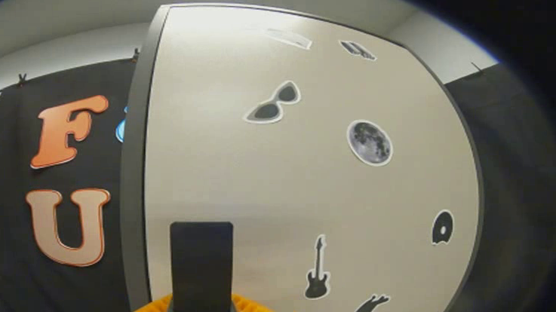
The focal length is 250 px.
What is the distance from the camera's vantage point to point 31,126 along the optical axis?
0.512m

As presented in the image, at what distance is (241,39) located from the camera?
0.736 feet

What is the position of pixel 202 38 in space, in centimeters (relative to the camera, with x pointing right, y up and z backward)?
(-6.3, 14.2, -21.2)

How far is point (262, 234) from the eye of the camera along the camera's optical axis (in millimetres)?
179

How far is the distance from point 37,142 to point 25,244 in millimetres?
425

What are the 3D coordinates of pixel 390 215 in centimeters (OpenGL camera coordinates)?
(11.7, -5.7, -21.5)

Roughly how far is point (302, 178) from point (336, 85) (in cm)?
11.8

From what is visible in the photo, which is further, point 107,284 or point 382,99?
point 107,284

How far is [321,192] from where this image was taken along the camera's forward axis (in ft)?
0.651

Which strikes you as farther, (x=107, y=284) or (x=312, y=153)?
(x=107, y=284)

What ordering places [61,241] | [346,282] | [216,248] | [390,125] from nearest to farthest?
[216,248], [346,282], [390,125], [61,241]

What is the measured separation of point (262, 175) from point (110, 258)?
0.678 metres

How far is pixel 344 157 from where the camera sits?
0.691 ft

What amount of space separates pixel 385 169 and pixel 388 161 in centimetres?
1.1

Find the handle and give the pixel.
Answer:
(201, 287)

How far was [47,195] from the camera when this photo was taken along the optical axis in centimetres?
48.7

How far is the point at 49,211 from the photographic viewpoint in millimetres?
476

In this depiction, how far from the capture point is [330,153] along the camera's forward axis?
207 millimetres
